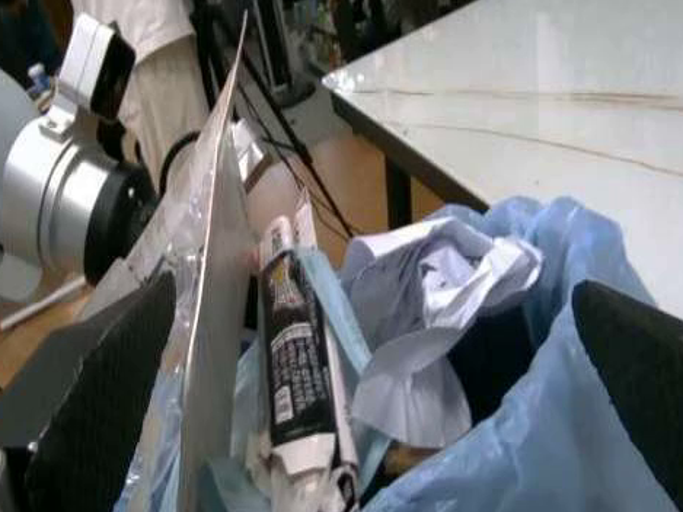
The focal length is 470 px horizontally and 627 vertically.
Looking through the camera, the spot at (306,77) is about 4.183 m away.
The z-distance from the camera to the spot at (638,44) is 0.522 m.
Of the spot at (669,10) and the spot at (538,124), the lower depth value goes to the spot at (538,124).
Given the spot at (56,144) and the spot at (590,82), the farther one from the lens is the spot at (590,82).
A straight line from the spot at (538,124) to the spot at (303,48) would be 4.201 m long.
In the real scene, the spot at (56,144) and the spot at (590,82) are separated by 0.485 m, point to point.
